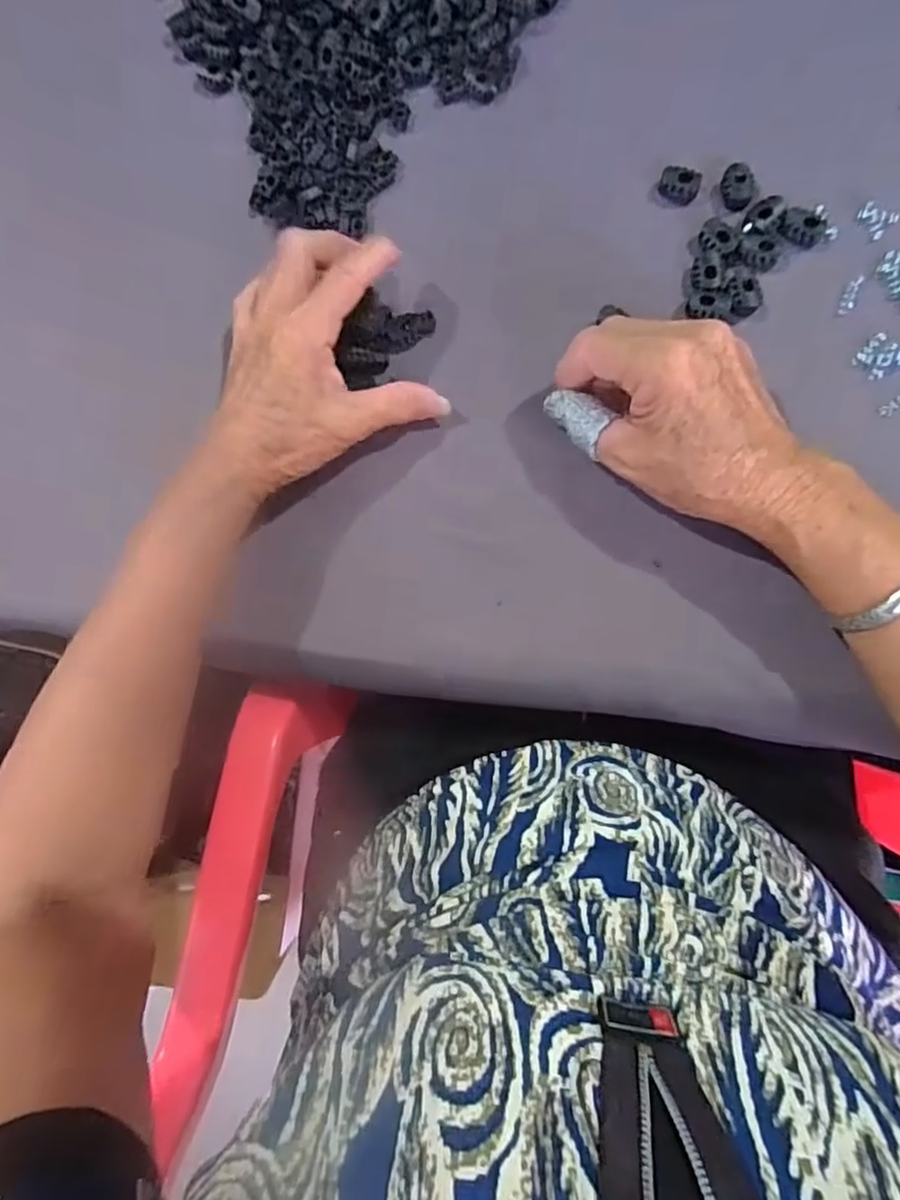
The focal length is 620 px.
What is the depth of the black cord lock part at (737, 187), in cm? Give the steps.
Endpoints: (737, 162), (737, 213)
Physical span ≈ 2.8 cm
Span in pixels = 213 − 162 = 51 px
Depth = focal length × physical span ÷ span in pixels = 620 × 2.8 ÷ 51 = 34.0 cm
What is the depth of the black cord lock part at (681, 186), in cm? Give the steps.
Endpoints: (654, 184), (701, 184)
Physical span ≈ 2.6 cm
Span in pixels = 701 − 654 = 47 px
Depth = focal length × physical span ÷ span in pixels = 620 × 2.6 ÷ 47 = 34.3 cm
